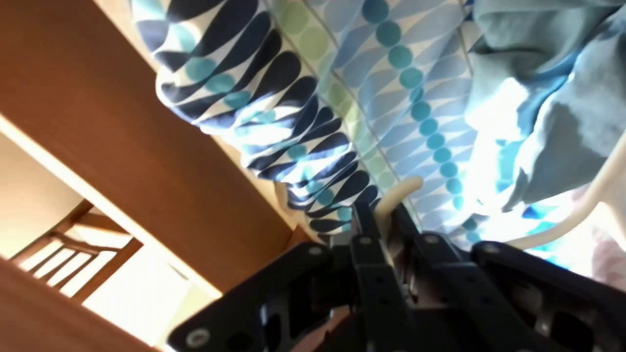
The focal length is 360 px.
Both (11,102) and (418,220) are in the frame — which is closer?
(11,102)

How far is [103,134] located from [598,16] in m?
0.38

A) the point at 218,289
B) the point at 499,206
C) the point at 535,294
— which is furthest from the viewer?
the point at 218,289

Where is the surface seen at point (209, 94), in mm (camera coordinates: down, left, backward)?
(-53, 67, -226)

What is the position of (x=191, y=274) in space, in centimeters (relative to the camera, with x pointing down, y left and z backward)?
(9.7, 12.5, -36.3)

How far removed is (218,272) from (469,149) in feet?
0.92

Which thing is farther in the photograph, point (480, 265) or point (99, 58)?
point (99, 58)

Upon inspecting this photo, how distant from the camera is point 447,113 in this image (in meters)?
0.30

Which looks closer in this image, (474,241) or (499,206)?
(499,206)

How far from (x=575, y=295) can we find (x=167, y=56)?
8.31 inches

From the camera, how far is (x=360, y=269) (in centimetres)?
10.4

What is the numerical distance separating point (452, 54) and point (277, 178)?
0.17m

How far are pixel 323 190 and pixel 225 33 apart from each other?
177 millimetres

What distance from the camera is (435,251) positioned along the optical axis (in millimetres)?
120

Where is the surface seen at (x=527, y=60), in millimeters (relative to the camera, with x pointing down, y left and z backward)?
(-79, -141, -239)

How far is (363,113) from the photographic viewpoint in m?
0.30

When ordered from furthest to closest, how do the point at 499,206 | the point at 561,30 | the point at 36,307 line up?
the point at 499,206, the point at 36,307, the point at 561,30

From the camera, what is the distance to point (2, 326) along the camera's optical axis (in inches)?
9.31

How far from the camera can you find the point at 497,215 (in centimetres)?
36.8

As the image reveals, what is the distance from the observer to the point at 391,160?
0.34 metres

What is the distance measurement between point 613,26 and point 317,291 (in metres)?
0.23

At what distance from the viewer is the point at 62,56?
0.31 m

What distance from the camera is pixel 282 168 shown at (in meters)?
0.31
